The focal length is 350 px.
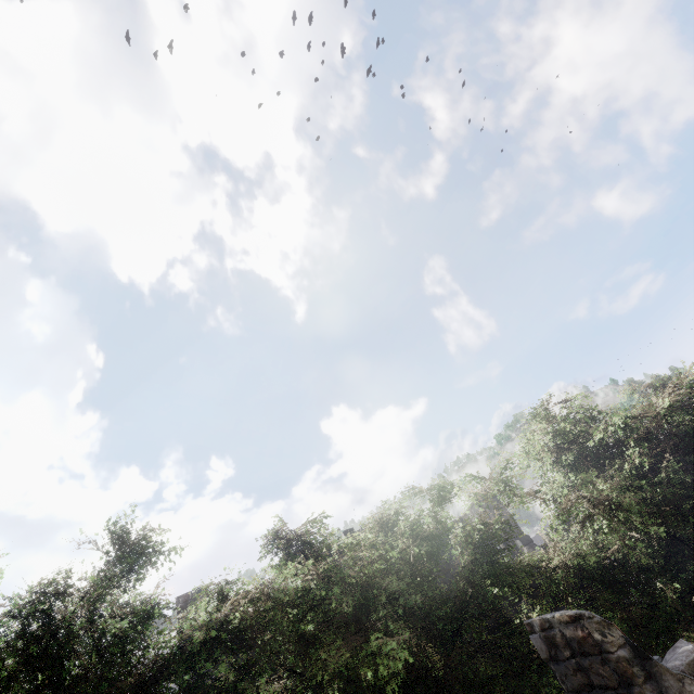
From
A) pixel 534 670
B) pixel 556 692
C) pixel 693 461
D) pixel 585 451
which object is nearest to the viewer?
pixel 556 692

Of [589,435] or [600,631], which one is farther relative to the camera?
[589,435]

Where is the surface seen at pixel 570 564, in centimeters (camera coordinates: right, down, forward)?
(796, 772, 1233)

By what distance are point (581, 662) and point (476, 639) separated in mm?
6189

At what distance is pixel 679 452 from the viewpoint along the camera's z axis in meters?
10.4

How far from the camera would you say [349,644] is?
258 inches

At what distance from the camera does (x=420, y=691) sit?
7344mm

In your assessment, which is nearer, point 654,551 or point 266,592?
point 266,592

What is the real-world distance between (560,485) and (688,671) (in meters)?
10.4

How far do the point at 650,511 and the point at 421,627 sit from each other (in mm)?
9572

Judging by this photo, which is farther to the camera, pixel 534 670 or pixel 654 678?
pixel 534 670

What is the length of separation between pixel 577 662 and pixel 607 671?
415 millimetres

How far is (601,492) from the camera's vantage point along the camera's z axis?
10.4 m

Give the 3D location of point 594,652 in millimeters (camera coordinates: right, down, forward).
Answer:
(3350, 4127, 4691)

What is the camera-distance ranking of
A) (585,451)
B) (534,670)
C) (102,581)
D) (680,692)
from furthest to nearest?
(585,451)
(534,670)
(102,581)
(680,692)

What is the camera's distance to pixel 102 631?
7012mm

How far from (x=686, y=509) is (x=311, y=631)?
11509 mm

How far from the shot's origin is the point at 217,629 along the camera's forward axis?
707cm

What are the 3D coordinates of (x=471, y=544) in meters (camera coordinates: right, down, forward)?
(3.14, 5.01, 8.78)

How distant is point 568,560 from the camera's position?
12.3 m

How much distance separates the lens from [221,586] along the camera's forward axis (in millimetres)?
9180

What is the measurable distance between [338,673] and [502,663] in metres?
6.80

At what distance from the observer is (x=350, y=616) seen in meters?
7.06
